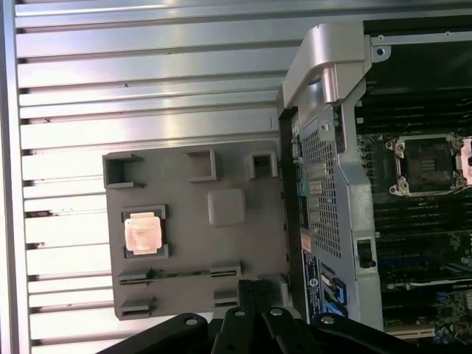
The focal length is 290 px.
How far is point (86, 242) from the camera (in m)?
0.365
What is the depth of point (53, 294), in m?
0.363
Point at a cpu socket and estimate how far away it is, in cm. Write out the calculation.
Location: (430, 161)
Edge pixels: (427, 135), (431, 195)
Apparent size = sqrt((431 - 427)^2 + (195 - 135)^2) = 60 px
Physical size: about 7.4 cm
Distance from the camera = focal length * physical size / apparent size = 290 * 7.4 / 60 = 35.8 cm
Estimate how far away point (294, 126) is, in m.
0.347
